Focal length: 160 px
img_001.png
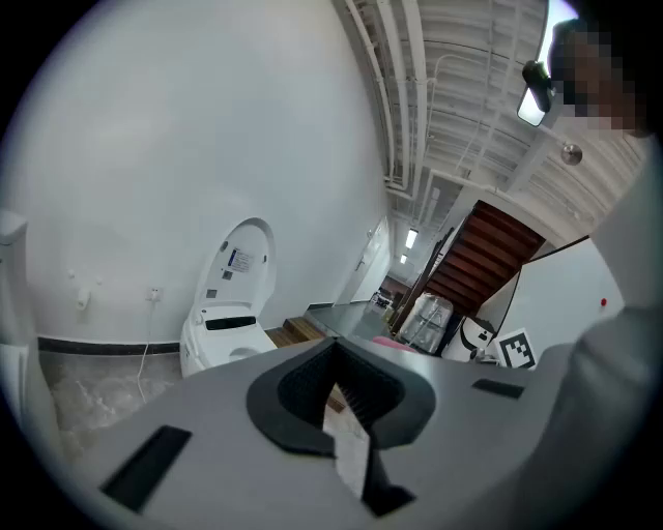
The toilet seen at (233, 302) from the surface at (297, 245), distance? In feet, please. ~2.3 feet
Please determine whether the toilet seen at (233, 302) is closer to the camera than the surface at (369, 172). Yep
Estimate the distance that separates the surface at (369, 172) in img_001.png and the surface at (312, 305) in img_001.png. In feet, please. Straight line: 6.1 feet.
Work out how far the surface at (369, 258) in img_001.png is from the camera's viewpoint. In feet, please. I'd estimate 10.8 feet.
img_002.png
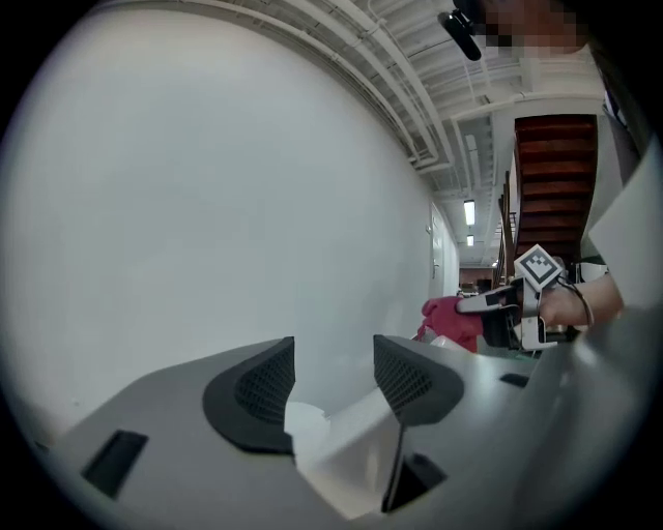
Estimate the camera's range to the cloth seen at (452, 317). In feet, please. 0.8 feet or so.
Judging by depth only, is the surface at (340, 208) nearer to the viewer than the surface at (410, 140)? Yep
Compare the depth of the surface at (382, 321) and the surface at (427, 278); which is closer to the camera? The surface at (382, 321) is closest.
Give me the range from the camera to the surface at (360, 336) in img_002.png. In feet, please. About 2.9 feet.
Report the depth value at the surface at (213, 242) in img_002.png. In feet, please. Around 1.3 feet.
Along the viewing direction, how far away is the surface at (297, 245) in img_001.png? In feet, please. Roughly 4.2 feet.
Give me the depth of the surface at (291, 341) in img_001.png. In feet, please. I'd estimate 4.8 feet.
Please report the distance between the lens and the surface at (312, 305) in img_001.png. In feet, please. It's about 6.8 feet away.
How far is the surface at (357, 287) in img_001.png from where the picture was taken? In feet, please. The depth is 11.6 feet.
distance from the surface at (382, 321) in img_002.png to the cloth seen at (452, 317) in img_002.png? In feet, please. 2.9 feet or so.
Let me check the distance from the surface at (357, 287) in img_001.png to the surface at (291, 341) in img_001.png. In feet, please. Approximately 7.5 feet.
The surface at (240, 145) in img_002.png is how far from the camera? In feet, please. 1.4 feet.
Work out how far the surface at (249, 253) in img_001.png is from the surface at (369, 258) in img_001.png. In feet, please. Straight line: 9.3 feet.
